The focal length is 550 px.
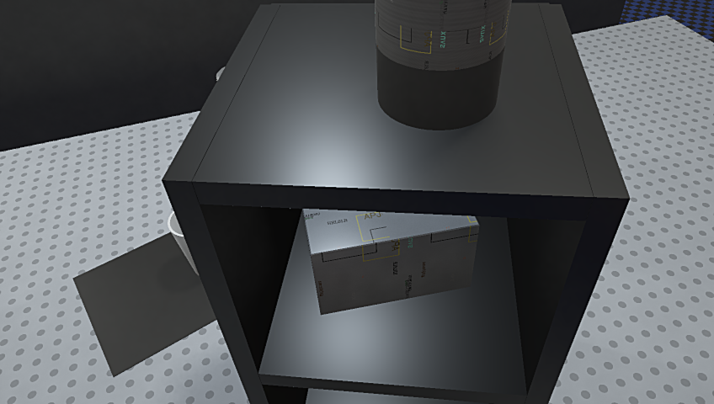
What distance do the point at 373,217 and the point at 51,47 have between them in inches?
38.98

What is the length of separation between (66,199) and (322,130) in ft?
2.624

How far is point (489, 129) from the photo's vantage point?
0.323m

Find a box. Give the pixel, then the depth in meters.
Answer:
(387, 256), 0.447 meters

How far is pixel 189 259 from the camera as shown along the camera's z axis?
78.5cm

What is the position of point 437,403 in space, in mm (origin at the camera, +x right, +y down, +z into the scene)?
(94, 235, 637)

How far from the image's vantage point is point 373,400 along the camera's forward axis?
64.4cm

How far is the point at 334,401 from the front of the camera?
64.5 cm

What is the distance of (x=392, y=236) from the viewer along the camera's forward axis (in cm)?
43.8

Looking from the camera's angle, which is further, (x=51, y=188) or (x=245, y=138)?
(x=51, y=188)

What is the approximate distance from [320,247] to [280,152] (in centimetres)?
13.4

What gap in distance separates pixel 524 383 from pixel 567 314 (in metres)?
0.110

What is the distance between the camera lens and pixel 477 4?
274mm

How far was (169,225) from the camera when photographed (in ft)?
2.475

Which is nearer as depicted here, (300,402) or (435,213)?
(435,213)

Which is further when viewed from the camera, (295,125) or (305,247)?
(305,247)

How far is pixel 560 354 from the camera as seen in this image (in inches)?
14.82

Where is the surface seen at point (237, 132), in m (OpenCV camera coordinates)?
(-0.073, -0.042, 0.334)
